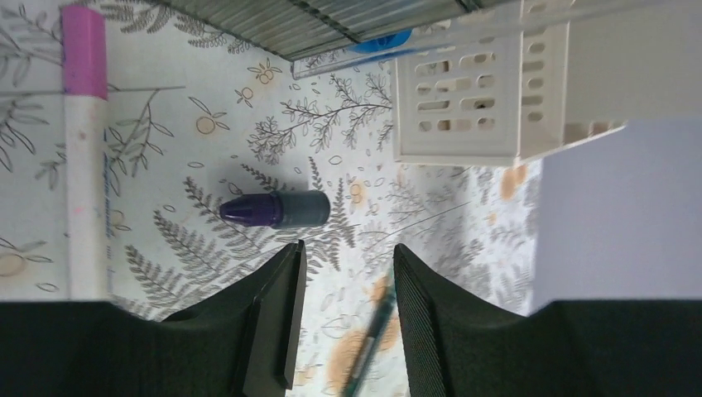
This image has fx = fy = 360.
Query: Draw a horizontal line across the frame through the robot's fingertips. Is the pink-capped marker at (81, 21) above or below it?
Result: above
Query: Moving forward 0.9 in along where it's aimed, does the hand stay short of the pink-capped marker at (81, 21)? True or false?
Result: true
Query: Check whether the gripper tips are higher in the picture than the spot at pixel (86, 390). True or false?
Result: true
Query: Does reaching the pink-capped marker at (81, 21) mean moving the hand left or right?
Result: left
